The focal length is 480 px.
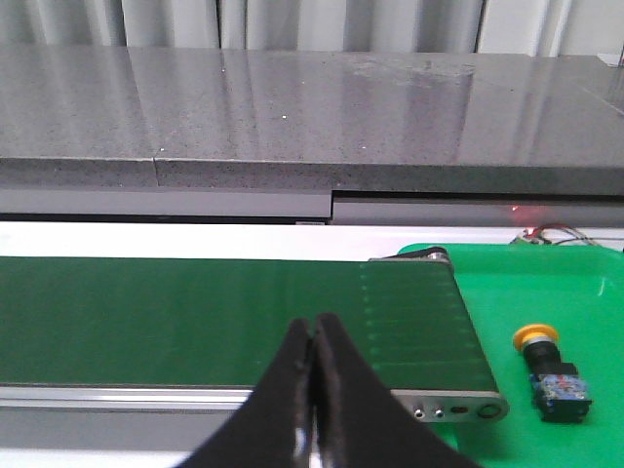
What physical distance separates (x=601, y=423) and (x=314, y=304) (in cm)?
24.3

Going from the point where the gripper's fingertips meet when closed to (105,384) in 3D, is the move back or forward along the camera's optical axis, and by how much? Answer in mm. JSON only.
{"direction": "forward", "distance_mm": 216}

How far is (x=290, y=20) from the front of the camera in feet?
3.722

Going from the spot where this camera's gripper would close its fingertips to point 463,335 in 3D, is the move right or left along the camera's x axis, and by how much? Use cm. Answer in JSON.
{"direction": "right", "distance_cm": 11.6}

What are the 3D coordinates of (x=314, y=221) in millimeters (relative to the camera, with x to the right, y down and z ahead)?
(7, -1, 647)

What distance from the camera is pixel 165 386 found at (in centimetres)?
33.1

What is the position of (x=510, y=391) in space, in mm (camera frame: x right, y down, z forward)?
(170, 142, 408)

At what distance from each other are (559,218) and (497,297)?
0.193 metres

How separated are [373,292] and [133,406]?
206 millimetres

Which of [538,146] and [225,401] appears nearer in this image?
[225,401]

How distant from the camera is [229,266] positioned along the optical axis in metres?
0.445

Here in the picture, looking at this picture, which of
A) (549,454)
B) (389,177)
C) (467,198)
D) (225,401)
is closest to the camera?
(225,401)

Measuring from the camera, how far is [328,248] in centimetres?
59.5

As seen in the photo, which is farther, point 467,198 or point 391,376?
point 467,198

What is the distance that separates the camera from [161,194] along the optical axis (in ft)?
2.036

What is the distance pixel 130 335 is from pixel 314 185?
11.91 inches

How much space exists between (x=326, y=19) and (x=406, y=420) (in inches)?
45.38

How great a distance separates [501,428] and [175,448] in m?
0.253

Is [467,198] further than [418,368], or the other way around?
[467,198]

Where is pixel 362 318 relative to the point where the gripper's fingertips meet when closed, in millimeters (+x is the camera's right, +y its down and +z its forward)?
(40, 46, 273)

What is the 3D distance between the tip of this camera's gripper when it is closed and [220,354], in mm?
258

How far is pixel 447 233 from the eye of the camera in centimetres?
62.3

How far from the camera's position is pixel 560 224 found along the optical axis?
2.066 feet

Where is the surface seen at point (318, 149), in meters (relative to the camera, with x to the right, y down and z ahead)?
(0.012, -0.094, 0.619)

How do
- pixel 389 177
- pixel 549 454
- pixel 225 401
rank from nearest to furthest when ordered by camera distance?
1. pixel 225 401
2. pixel 549 454
3. pixel 389 177

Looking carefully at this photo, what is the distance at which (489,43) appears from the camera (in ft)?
3.644

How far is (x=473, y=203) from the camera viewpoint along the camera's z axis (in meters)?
0.629
